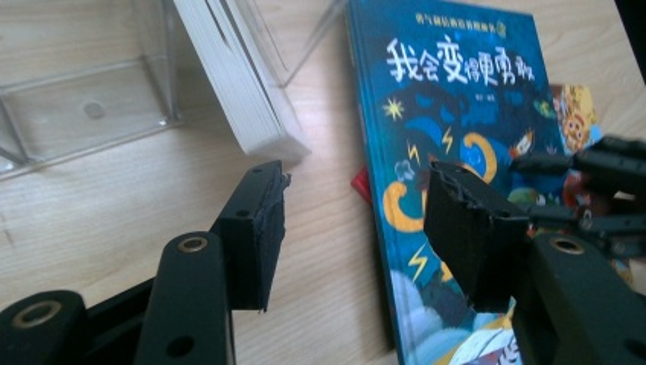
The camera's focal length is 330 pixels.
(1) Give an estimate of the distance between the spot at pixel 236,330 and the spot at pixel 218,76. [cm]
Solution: Somewhere around 16.5 centimeters.
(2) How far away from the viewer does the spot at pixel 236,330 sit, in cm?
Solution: 20.9 centimeters from the camera.
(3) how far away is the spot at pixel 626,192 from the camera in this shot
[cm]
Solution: The camera is 25.3 centimeters from the spot at pixel 626,192.
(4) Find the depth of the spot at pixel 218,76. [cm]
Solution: It's about 10.9 centimeters away.
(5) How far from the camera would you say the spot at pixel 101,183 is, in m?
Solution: Roughly 0.193 meters from the viewpoint.
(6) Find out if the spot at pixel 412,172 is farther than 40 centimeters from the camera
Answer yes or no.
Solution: no
